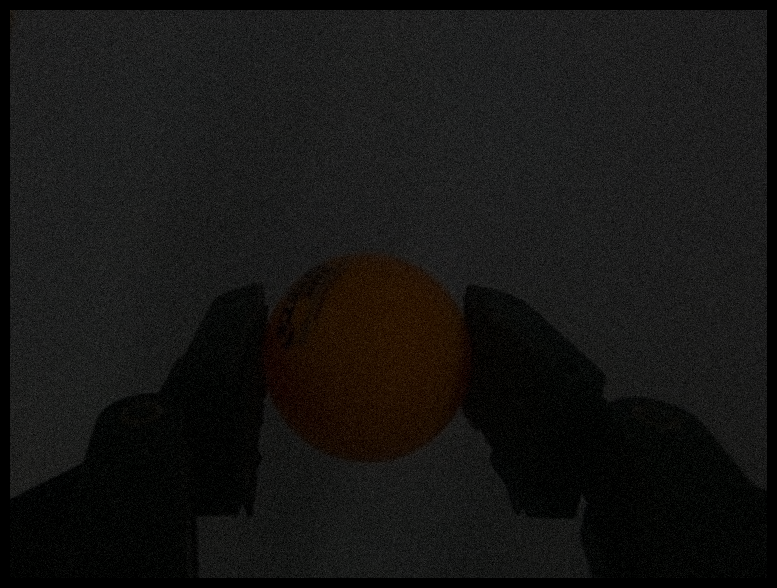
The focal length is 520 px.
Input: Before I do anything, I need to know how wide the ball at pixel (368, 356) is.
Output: about 3.5 centimetres
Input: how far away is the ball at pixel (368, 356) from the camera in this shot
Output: about 7.5 centimetres
